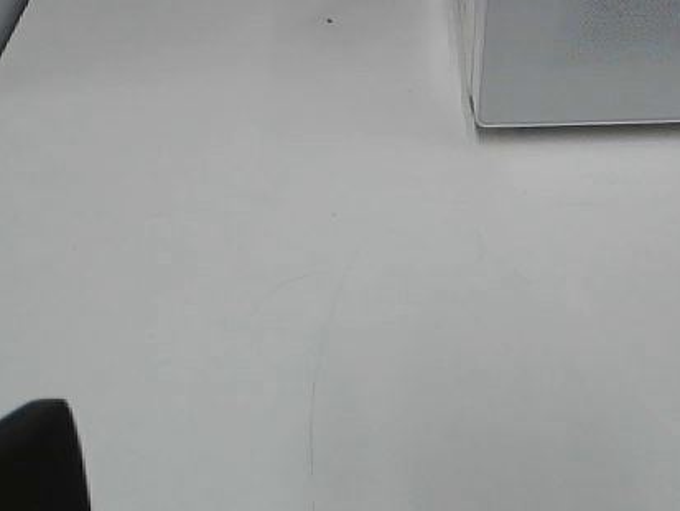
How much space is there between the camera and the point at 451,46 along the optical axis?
0.617m

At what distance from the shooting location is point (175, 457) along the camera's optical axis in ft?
1.327

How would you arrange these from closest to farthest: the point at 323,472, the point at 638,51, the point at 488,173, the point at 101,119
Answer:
1. the point at 323,472
2. the point at 638,51
3. the point at 488,173
4. the point at 101,119

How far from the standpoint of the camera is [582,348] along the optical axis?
0.424 m

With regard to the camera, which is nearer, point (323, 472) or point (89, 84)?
point (323, 472)

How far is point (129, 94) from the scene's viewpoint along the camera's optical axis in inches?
23.87

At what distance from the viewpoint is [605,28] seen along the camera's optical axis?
0.466 meters

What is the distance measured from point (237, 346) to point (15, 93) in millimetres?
299

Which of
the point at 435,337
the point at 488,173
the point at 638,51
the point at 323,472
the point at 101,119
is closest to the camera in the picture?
the point at 323,472

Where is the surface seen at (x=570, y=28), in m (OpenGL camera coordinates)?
(0.134, 0.131, -0.466)

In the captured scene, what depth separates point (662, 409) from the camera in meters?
0.396

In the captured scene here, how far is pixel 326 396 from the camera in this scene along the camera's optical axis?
0.420m

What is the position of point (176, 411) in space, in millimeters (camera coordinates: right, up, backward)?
(-83, -79, -422)

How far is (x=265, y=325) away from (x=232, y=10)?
1.067 feet

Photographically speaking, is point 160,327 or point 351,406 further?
point 160,327

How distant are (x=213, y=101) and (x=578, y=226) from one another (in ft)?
0.904

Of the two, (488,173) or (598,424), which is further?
(488,173)

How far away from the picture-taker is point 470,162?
530mm

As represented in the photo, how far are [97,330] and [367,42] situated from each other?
0.307 m

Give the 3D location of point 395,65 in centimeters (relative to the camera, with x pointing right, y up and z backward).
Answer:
(4.2, 14.2, -60.6)

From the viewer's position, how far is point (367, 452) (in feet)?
1.300

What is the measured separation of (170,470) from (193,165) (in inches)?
8.73

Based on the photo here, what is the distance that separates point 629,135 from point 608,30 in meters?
0.091
